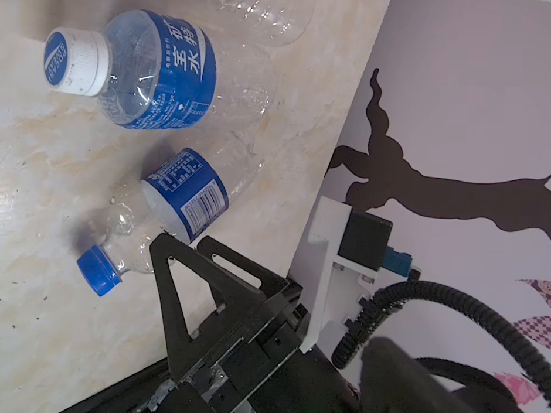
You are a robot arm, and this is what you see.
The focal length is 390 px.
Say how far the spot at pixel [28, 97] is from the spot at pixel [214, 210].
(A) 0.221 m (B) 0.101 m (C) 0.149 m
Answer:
C
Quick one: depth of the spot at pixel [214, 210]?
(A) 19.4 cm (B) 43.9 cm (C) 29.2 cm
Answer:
C
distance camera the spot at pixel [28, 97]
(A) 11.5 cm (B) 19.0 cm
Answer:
B
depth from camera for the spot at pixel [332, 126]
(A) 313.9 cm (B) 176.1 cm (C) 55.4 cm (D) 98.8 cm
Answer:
C
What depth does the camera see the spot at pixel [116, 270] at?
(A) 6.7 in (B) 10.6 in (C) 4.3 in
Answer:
B
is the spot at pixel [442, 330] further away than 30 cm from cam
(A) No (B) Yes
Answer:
B
